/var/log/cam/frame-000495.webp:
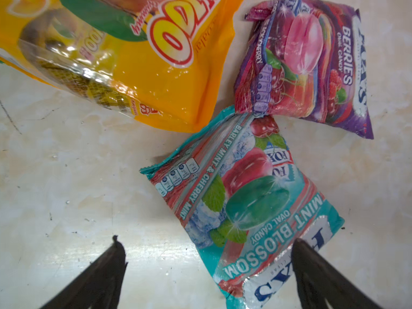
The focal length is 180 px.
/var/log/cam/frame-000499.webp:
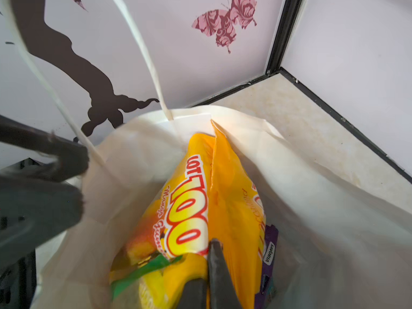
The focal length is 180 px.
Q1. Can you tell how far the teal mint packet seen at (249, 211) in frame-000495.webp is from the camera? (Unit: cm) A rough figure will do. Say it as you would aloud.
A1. fourteen centimetres

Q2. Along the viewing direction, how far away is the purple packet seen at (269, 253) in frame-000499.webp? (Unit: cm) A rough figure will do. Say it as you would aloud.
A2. twenty centimetres

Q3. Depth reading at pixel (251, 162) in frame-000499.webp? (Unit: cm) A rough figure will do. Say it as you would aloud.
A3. seventeen centimetres

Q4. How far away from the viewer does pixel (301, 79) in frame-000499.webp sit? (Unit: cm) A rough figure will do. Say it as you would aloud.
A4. fifty-five centimetres

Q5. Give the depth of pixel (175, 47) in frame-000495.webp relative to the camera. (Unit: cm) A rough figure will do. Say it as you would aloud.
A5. eleven centimetres

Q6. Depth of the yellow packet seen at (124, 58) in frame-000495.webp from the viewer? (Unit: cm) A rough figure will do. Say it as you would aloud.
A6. eleven centimetres

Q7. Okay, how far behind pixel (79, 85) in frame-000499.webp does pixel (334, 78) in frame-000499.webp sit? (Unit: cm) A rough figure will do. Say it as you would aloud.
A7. nine centimetres

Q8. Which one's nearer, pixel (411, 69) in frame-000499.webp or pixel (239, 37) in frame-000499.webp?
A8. pixel (411, 69) in frame-000499.webp

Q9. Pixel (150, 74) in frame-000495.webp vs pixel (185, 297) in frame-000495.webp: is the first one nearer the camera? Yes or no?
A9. yes

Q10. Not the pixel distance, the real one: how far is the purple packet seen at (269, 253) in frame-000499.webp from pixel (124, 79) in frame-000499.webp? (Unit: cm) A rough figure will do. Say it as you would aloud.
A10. forty-two centimetres

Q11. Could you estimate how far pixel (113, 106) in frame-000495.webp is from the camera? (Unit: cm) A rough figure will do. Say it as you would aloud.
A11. fifteen centimetres

